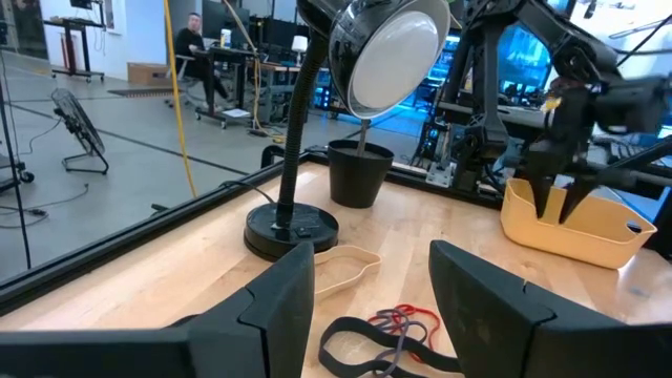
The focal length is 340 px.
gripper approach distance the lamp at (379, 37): 0.21m
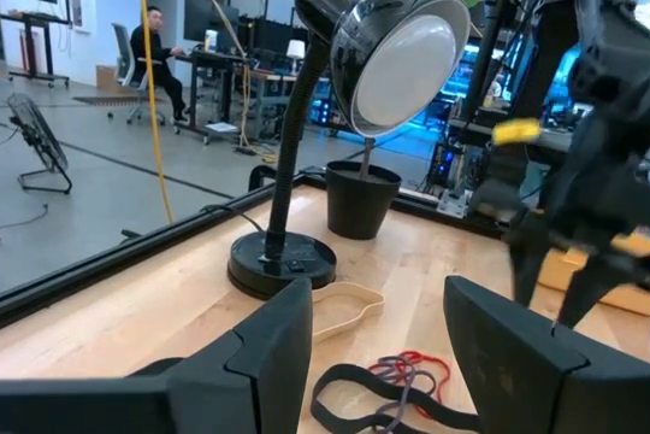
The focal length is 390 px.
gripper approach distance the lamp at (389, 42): 0.21m
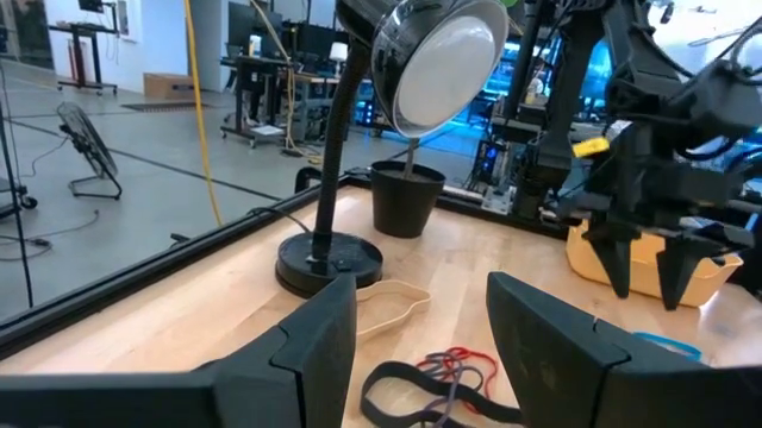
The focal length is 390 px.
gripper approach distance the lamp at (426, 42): 0.21m
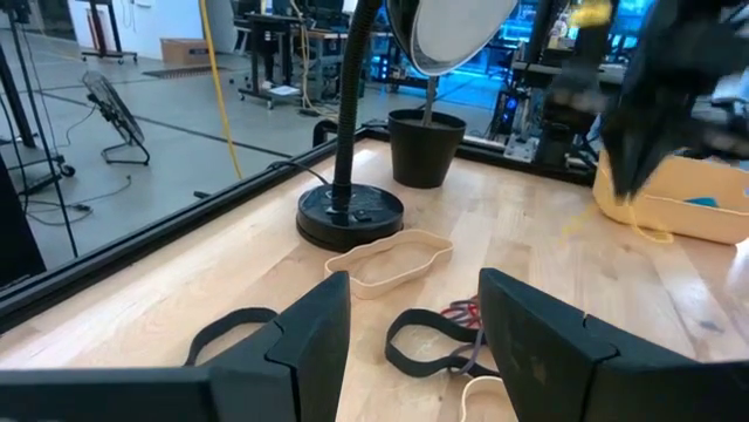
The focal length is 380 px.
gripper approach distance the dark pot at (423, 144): 0.44m
